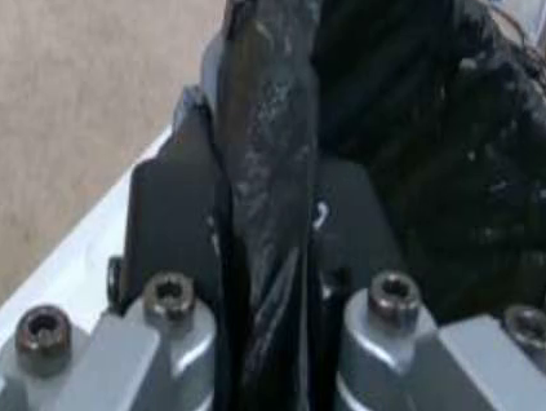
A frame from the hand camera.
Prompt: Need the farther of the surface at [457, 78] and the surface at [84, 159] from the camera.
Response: the surface at [84, 159]

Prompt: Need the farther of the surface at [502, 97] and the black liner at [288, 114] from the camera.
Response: the surface at [502, 97]

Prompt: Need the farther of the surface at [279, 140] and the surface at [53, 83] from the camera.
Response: the surface at [53, 83]

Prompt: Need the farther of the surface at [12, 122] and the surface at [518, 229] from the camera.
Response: the surface at [12, 122]

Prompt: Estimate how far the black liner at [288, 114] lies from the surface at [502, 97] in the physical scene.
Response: about 135 mm

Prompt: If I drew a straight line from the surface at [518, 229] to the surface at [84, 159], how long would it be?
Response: about 634 mm

